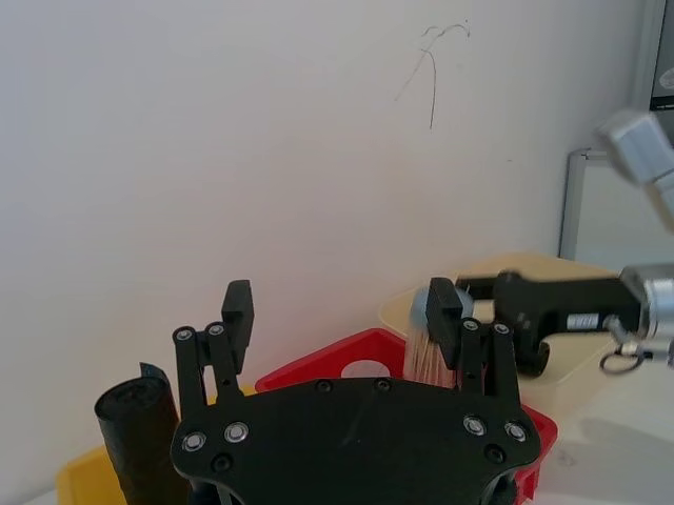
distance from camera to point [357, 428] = 10.8 cm.
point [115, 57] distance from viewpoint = 37.6 cm.
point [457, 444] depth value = 10.3 cm.
